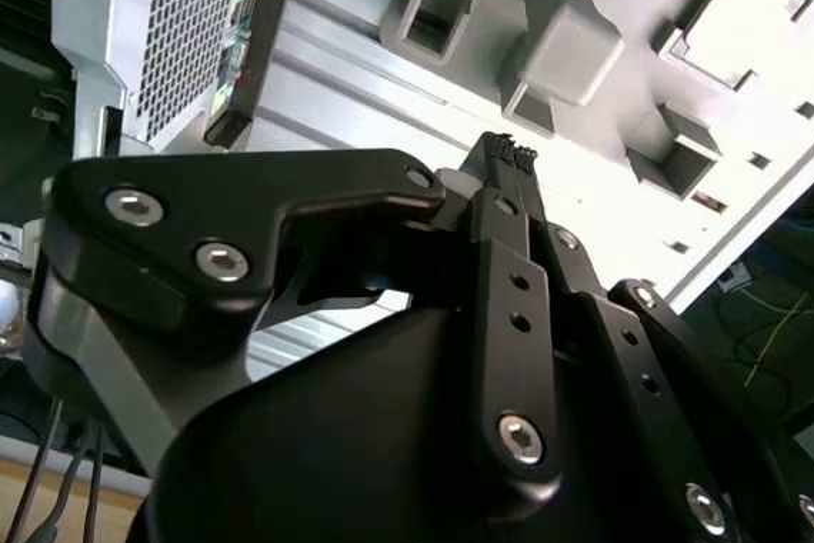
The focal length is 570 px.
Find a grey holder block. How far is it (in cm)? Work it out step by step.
Position in the image: (696, 155)
Edges: (651, 183), (698, 123)
Size in the image = sqrt((698 - 651)^2 + (183 - 123)^2) = 76 px
Physical size ≈ 4.4 cm
Distance from the camera = focal length * physical size / size in the image = 570 * 4.4 / 76 = 33.0 cm
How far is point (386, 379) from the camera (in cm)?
7.8
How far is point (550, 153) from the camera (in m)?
0.374
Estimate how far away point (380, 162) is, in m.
0.117
